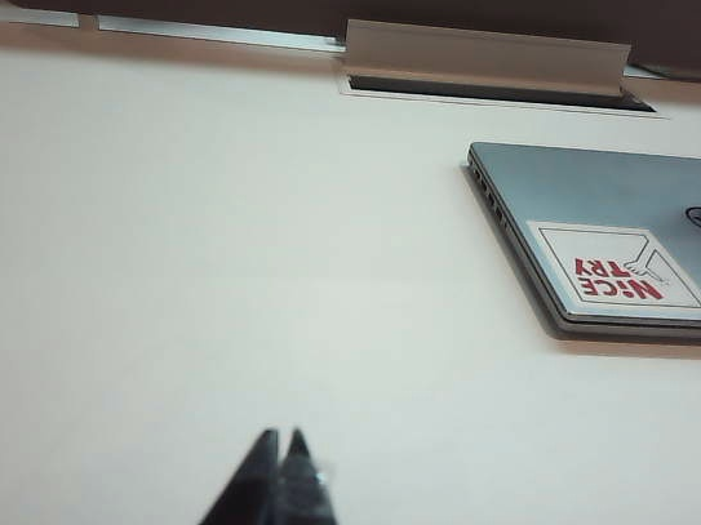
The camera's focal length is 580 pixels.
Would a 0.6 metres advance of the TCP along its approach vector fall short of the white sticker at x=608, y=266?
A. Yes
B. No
B
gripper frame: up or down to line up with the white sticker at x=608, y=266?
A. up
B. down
B
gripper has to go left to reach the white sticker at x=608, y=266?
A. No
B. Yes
A
